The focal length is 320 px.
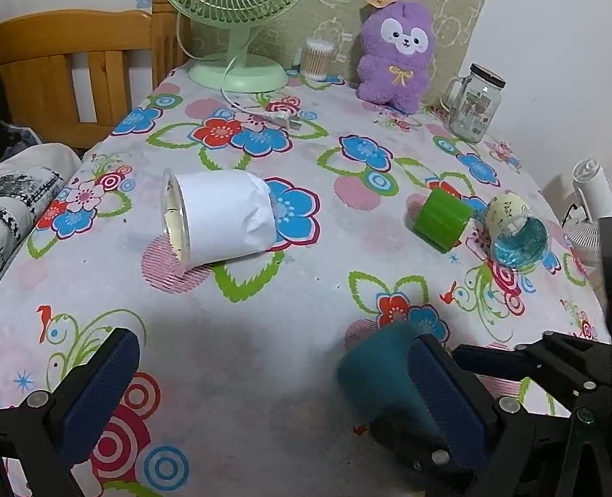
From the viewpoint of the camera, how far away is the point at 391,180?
381 millimetres

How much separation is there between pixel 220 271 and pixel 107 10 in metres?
0.65

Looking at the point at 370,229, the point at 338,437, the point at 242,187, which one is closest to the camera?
the point at 338,437

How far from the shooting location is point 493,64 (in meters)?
0.55

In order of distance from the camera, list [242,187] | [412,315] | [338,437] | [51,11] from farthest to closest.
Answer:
[51,11], [412,315], [242,187], [338,437]

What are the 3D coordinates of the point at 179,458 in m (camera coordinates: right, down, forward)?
(-0.070, 0.125, 0.150)

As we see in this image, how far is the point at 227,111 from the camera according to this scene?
0.41 metres

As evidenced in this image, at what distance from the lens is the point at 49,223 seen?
22.7 cm

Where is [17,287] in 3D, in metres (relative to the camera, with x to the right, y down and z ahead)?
(-0.228, 0.034, 0.180)

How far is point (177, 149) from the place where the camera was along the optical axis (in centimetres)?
33.4

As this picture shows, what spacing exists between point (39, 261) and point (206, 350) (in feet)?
0.54

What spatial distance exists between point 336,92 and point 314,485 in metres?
0.58

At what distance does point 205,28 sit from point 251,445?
0.68 m

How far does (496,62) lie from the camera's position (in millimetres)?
544

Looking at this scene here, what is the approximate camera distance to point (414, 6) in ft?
1.51

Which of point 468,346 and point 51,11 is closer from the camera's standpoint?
point 468,346

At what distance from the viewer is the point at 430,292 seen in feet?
0.91

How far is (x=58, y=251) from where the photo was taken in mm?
213

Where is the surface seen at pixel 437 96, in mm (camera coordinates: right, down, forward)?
(303, -334, 623)

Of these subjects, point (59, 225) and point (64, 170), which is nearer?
point (59, 225)

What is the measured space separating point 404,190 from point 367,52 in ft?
1.04

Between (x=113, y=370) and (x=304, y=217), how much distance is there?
0.24 metres

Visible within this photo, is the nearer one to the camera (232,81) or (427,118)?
(232,81)
